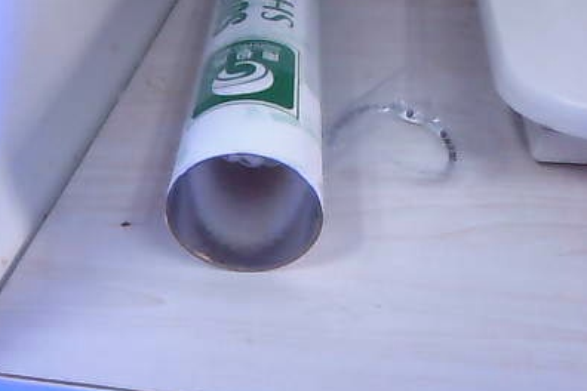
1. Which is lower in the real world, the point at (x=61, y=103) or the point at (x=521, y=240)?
the point at (x=521, y=240)
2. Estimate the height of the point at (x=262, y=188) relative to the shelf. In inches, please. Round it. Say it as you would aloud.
one inch
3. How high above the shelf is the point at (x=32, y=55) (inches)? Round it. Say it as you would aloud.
three inches
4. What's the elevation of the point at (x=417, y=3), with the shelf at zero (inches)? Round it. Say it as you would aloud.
zero inches
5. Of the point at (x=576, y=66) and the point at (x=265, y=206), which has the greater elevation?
the point at (x=576, y=66)
